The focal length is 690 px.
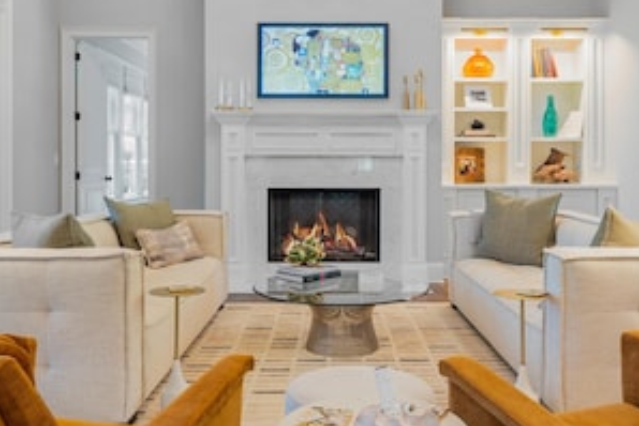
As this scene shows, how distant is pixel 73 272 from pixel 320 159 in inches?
137

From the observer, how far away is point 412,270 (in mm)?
5930

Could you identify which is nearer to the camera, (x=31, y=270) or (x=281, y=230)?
(x=31, y=270)

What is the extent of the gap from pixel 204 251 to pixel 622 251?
8.94ft

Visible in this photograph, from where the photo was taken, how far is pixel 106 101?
7593 millimetres

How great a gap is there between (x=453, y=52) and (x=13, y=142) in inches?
154

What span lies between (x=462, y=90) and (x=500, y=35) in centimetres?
61

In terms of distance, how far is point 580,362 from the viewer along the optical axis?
264 centimetres

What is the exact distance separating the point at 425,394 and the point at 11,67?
4.92 meters

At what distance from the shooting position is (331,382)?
2.02 metres

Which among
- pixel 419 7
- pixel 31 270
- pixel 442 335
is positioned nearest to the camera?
pixel 31 270

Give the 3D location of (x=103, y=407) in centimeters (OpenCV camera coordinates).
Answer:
(-81, 73, 271)

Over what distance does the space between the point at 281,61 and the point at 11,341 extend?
4.95 meters

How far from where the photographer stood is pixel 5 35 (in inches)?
217

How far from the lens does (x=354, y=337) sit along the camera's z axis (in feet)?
12.7

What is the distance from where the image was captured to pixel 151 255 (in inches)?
162

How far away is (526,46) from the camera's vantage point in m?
6.25

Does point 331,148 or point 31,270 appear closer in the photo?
point 31,270

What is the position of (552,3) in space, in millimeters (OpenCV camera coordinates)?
(2264, -2046, 6553)

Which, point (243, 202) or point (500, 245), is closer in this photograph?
point (500, 245)

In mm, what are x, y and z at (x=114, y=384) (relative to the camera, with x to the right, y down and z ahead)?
(-773, 644, 2701)

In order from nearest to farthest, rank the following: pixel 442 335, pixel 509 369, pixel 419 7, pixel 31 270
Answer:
pixel 31 270
pixel 509 369
pixel 442 335
pixel 419 7

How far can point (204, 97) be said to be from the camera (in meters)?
6.42
